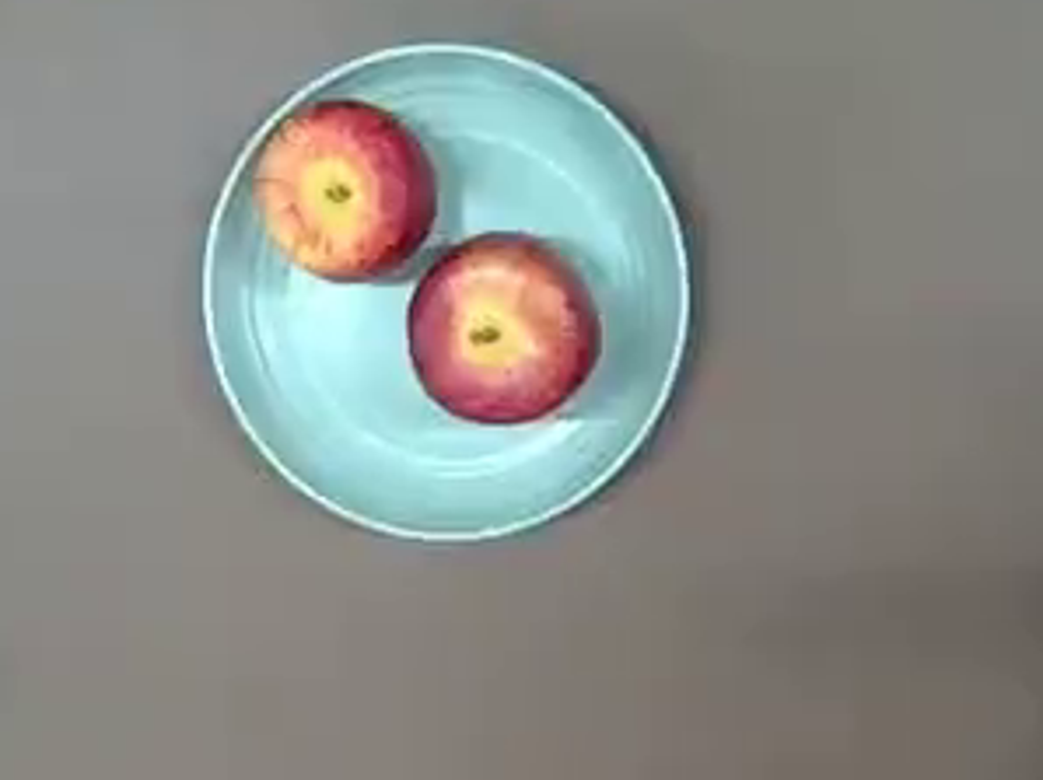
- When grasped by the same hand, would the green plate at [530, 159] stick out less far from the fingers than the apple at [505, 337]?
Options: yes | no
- no
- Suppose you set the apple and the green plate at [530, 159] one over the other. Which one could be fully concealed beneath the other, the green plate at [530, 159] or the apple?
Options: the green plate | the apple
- the apple
